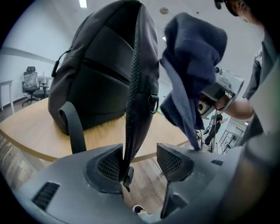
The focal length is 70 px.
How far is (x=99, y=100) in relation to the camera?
139 mm

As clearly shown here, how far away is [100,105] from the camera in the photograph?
0.485 feet

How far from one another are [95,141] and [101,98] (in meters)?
0.104

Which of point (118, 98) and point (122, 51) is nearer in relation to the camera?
point (122, 51)

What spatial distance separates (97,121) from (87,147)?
0.081 meters

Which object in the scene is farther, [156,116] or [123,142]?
[156,116]

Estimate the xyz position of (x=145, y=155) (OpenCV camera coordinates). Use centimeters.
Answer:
(1.3, 11.2, 15.2)

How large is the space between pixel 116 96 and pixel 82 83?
0.312 ft

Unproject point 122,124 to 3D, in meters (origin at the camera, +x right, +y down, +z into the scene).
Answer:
(-0.070, 0.049, 0.259)

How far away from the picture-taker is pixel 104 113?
177 millimetres

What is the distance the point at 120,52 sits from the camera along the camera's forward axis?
0.375ft

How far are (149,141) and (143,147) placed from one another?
1.60 inches

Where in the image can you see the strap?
[133, 109]

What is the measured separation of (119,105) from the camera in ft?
0.717

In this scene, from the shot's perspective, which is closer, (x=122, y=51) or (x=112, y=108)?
(x=122, y=51)

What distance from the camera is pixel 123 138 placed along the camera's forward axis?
0.184 m

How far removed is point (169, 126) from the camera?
0.421 m

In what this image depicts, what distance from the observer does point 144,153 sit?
0.505 ft
